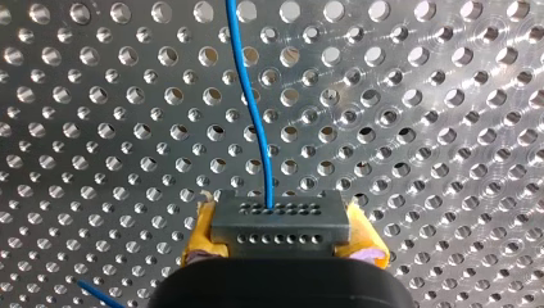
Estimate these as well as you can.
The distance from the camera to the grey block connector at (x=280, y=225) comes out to 4.5 inches.
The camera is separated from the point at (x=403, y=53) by 7.2 inches.
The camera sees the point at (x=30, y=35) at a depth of 7.6 inches.
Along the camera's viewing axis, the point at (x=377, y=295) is 2.9 inches out.
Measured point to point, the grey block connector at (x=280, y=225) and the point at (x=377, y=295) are 1.7 inches apart.
